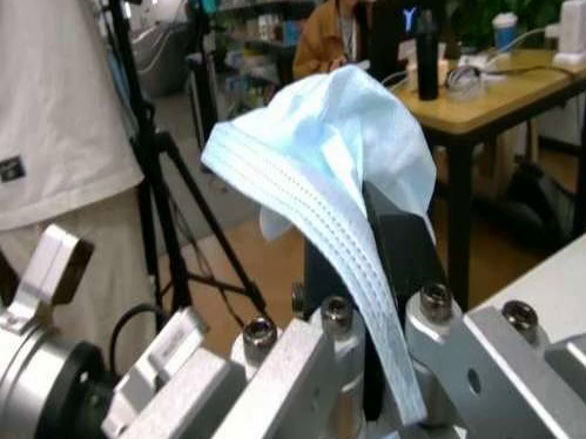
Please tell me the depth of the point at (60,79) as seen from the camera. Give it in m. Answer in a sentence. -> In camera coordinates, the point at (60,79) has a depth of 0.629m.
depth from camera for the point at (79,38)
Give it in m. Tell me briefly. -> The point at (79,38) is at a depth of 0.637m.
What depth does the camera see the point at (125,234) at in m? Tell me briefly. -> Measured from the camera, the point at (125,234) is 0.727m away.
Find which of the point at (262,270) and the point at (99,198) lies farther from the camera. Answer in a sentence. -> Of the point at (262,270) and the point at (99,198), the more distant from the viewpoint is the point at (262,270).
